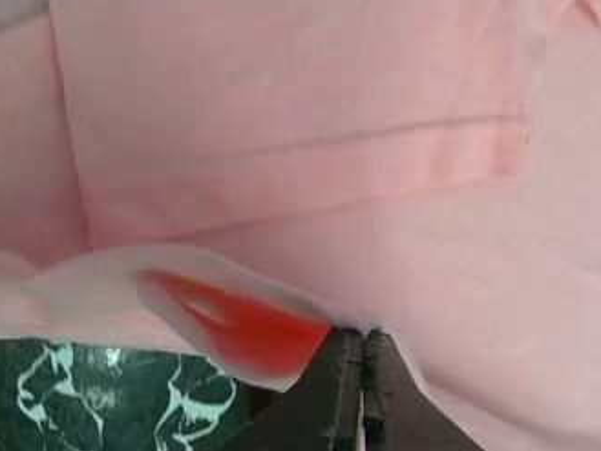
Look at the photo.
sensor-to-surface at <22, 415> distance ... 9.5 inches.
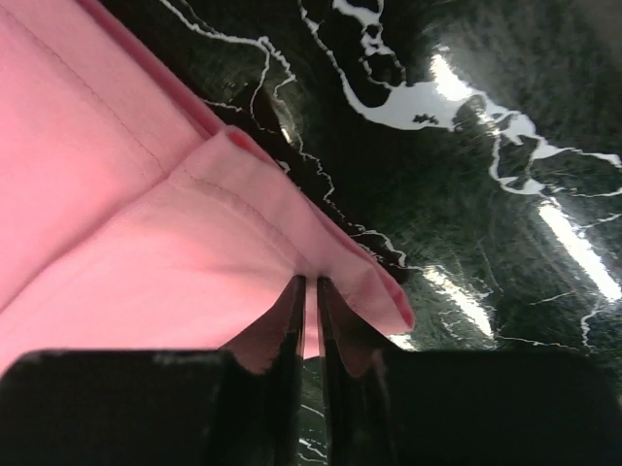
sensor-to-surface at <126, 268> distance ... 5.9 inches.
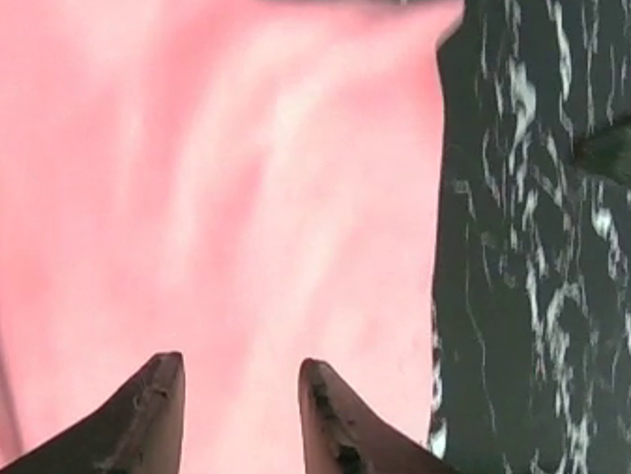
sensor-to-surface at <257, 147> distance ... 9.7 inches.
